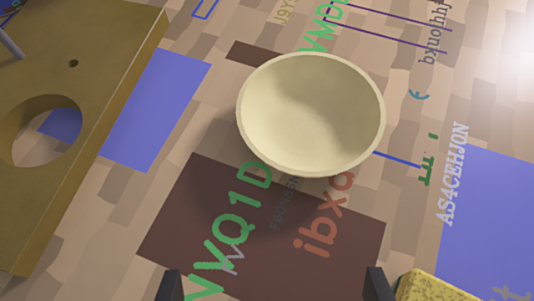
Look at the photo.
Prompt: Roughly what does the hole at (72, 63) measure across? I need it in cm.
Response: approx. 0.7 cm

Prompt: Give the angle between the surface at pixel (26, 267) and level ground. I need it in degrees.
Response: approx. 90°

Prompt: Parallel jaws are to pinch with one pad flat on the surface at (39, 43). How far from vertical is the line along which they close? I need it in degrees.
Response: approx. 0°

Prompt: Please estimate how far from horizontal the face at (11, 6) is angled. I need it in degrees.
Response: approx. 90°

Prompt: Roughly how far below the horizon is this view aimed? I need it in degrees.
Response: approx. 62°

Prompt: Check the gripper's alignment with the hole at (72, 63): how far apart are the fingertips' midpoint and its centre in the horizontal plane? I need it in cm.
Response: approx. 19.8 cm

